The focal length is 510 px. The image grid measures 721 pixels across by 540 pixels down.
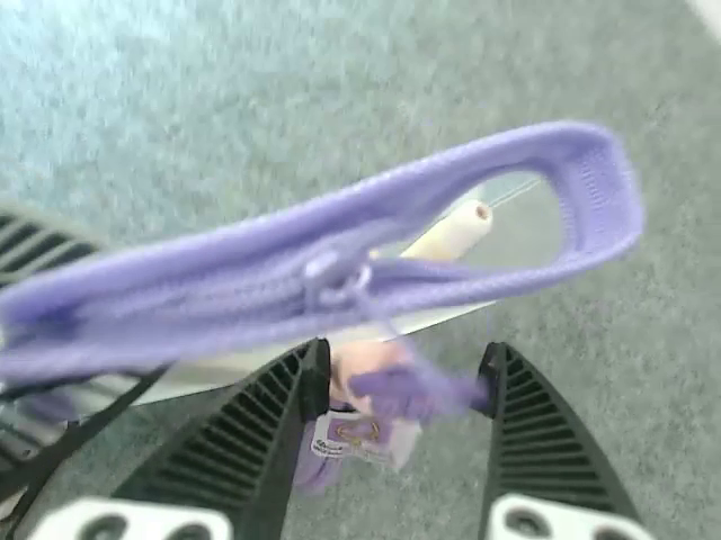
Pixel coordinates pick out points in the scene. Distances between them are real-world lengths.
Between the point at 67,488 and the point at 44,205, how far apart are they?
0.15 metres

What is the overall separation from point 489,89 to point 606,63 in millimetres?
95

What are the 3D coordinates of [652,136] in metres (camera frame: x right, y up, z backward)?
(0.198, 0.095, -0.360)

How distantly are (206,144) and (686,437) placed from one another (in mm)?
344

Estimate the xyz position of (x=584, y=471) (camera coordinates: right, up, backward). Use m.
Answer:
(0.037, -0.035, -0.089)

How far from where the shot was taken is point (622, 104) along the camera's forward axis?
1.188ft

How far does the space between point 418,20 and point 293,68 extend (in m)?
0.10

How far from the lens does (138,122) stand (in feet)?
0.99

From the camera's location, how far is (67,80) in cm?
29.9

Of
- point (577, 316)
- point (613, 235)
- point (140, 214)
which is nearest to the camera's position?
point (613, 235)

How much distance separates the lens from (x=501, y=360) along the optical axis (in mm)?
128

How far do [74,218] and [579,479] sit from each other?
0.29 m

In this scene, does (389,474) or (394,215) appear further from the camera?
(389,474)

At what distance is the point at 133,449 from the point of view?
0.863 feet

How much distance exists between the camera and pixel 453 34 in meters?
0.35

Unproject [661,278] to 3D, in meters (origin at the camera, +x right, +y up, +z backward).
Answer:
(0.191, -0.005, -0.336)

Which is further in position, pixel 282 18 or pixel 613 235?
pixel 282 18

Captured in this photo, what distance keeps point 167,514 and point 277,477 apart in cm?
2.7

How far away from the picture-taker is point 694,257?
0.34m

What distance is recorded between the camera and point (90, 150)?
292 millimetres

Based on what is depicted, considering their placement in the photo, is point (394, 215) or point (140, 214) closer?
point (394, 215)

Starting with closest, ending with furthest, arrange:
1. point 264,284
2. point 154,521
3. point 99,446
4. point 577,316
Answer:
point 154,521
point 264,284
point 99,446
point 577,316

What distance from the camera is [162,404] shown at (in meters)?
0.27
